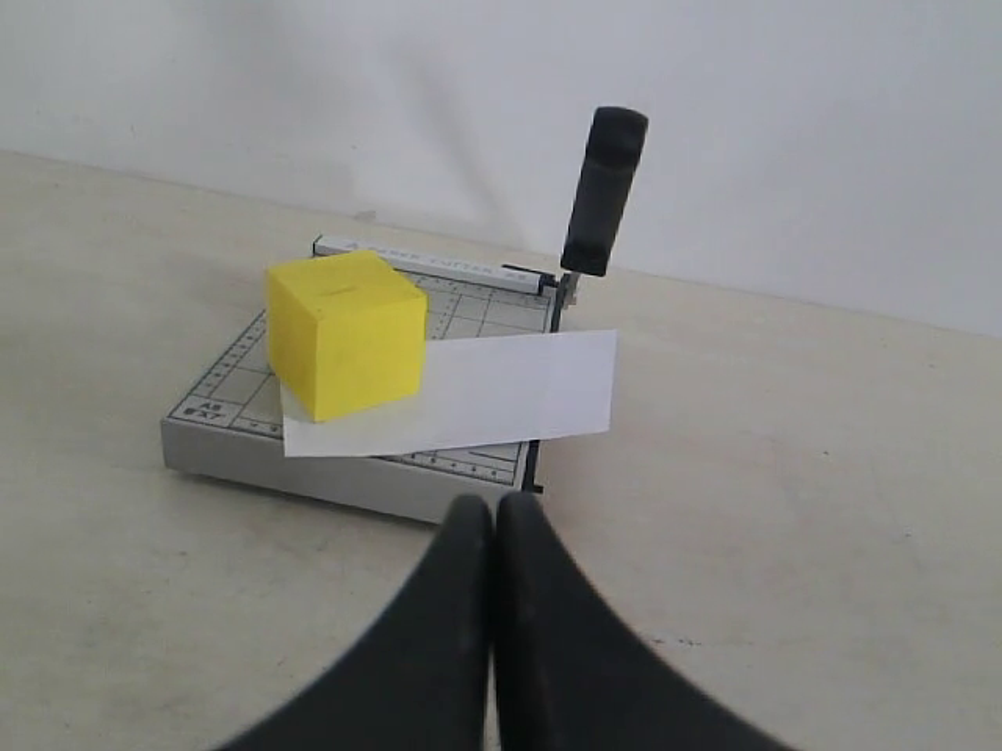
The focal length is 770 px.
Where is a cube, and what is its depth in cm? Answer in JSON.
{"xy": [346, 316], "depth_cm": 36.2}
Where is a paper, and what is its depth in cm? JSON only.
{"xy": [492, 390], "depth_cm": 42.6}
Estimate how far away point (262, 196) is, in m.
0.717
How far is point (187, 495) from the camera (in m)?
0.384
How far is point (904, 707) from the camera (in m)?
0.330
